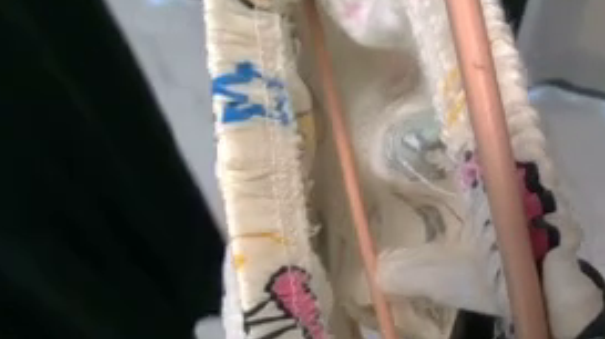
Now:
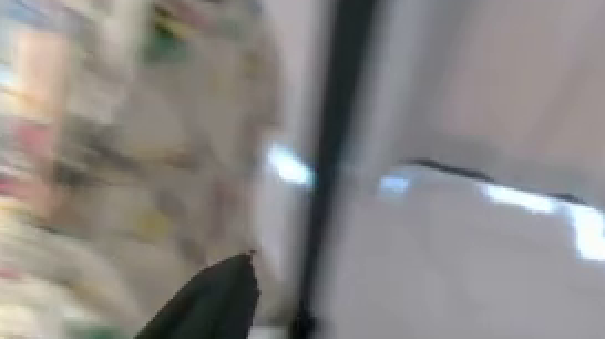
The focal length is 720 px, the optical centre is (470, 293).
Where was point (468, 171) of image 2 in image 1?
[599, 92]
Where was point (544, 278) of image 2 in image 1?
out of view
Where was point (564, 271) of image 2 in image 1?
out of view
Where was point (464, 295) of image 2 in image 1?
[592, 216]
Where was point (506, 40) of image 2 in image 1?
out of view
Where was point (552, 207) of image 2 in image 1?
out of view
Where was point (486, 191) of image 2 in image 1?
out of view
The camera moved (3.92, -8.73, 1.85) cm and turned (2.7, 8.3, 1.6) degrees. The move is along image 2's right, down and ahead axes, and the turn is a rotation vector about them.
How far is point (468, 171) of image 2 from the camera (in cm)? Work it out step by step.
Same point in image 1: (599, 92)
Lens distortion: small
Corrected for the turn = (599, 92) rotated by (-2.7, -8.3, -1.6) degrees = (487, 129)
Disparity in y = 129 - 171 = -42 px
Pixels from centre = 129 - 293 = -164 px
Depth = (focal length * move down - pixels from centre * move ahead) / disparity = (720 * (-8.73) - (-164) * 1.85) / (-42) = (-6285.6 - (-303.4)) / (-42) = -5982.2 / (-42) = 142.4 cm
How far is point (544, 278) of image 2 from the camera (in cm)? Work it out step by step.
Same point in image 1: out of view, so can't triangulate
Depth by eye ~ 140.8 cm
